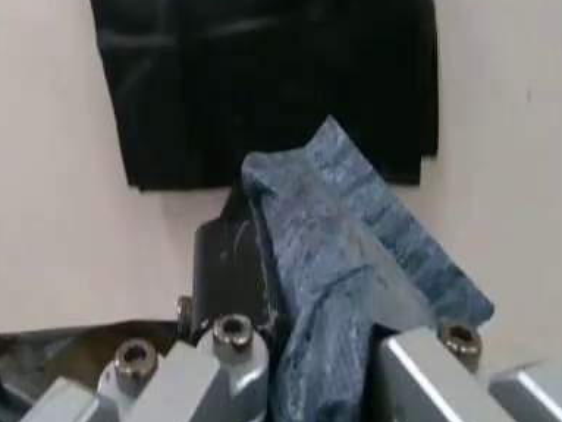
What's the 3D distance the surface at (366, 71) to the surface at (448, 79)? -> 85 millimeters.
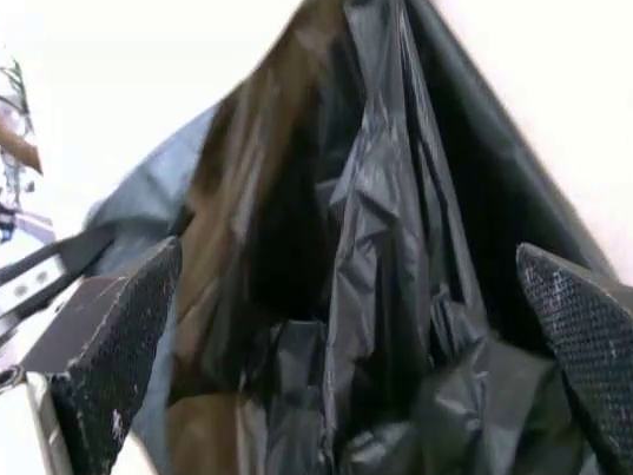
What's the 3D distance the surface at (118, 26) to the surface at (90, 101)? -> 91 millimeters.
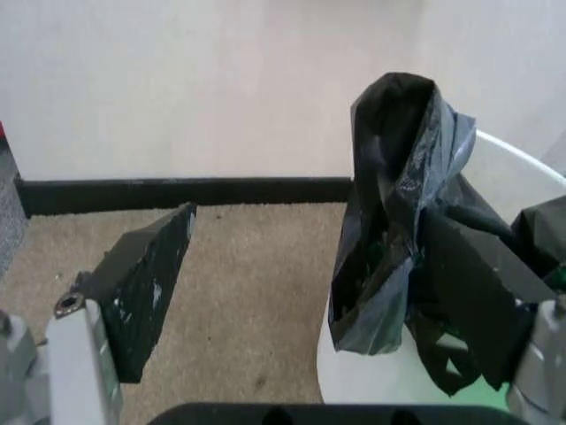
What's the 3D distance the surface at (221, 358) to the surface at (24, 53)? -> 440 millimeters.
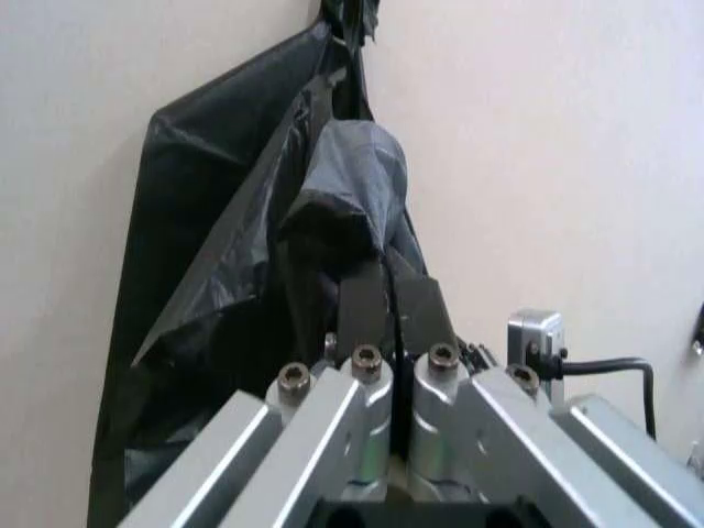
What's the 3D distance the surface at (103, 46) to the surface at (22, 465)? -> 293 millimeters.
